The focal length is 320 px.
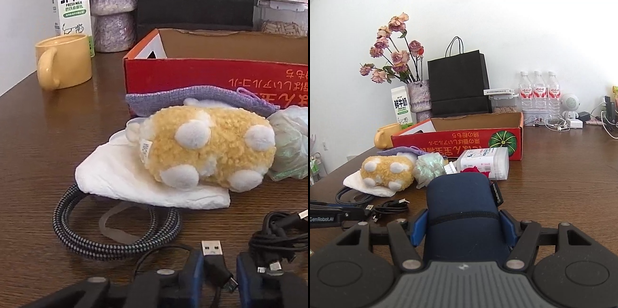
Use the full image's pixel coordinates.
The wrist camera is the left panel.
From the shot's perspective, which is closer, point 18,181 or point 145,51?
point 18,181

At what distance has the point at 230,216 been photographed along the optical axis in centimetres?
22.1

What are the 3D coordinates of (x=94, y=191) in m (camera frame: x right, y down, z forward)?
(-0.039, 0.024, 0.203)

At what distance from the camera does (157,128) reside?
208 millimetres

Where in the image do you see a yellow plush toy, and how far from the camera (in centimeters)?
(210, 149), 20.8 centimeters

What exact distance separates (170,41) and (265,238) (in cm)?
44.0

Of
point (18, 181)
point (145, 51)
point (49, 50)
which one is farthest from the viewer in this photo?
point (49, 50)

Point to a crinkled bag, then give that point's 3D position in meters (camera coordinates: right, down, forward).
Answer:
[297, 147], at (0.111, -0.006, 0.229)

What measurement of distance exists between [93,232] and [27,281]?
0.193 ft

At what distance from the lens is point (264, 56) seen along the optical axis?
1.706 ft

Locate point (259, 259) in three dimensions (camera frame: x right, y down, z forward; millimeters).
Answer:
(61, 63, 174)

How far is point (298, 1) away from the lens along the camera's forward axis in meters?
0.530

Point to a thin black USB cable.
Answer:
(212, 258)

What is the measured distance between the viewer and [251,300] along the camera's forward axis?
0.087 meters

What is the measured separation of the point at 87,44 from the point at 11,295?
429 millimetres

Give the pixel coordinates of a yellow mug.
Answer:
(63, 60)

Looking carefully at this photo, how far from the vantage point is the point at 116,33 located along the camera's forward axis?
0.698m

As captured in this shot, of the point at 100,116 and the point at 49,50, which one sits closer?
the point at 100,116

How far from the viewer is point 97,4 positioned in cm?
65.0

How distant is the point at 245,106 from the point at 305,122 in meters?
0.058

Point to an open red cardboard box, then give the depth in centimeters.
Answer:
(259, 81), 32.8 centimeters

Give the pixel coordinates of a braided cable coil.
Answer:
(114, 228)

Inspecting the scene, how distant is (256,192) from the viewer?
242 millimetres
